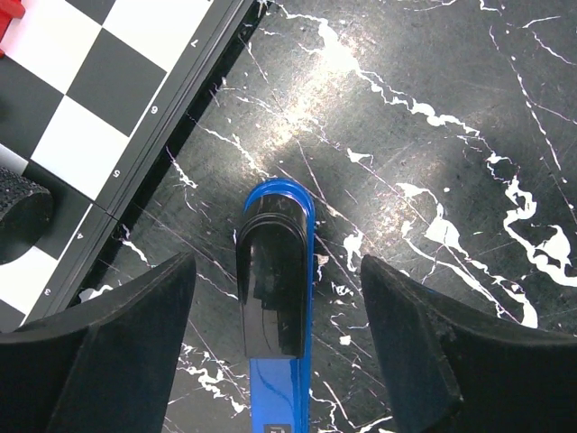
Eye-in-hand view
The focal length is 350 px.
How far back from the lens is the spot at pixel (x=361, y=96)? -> 17.8 cm.
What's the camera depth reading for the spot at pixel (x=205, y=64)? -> 15.8 cm.
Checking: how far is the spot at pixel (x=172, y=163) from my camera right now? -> 18.7 cm.
